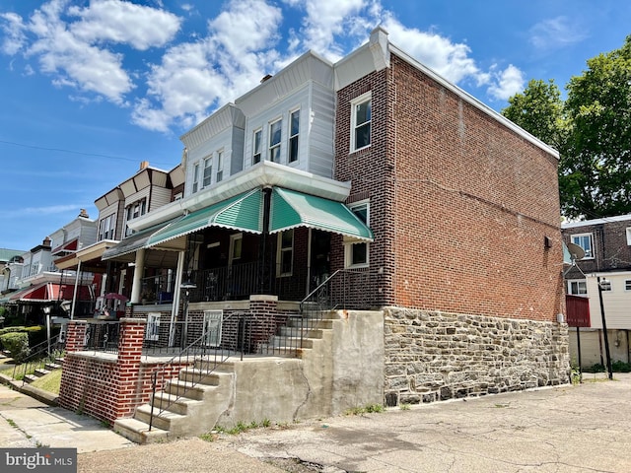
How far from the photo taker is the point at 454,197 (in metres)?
14.5

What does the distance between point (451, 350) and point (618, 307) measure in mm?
21190

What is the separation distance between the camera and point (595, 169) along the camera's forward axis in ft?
119

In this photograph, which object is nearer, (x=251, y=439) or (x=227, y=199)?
(x=251, y=439)

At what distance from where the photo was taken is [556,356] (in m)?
17.8

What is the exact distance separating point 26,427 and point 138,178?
20.2 metres

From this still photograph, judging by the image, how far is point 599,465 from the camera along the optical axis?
6.73 meters

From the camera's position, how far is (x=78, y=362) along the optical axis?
11086mm

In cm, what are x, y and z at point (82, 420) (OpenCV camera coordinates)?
(-465, 366, 972)

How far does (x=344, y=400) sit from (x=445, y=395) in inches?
150

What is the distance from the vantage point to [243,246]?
17625 mm

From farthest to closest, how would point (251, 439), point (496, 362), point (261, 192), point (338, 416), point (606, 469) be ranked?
point (496, 362) → point (261, 192) → point (338, 416) → point (251, 439) → point (606, 469)

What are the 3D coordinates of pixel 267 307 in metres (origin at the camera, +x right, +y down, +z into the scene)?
(-1.14, 1.70, 11.60)

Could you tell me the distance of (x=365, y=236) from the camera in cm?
1219

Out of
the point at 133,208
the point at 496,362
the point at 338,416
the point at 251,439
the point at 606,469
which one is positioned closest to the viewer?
the point at 606,469

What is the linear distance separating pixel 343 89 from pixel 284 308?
269 inches

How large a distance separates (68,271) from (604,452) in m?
34.0

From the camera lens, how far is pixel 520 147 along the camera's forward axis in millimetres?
17938

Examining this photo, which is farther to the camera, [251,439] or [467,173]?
[467,173]

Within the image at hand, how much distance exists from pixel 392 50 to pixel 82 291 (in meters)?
27.4

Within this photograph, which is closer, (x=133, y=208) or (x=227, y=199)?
(x=227, y=199)

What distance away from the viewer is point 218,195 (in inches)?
545

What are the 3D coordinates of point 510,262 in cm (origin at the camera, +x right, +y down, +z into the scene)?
(651, 87, 1631)
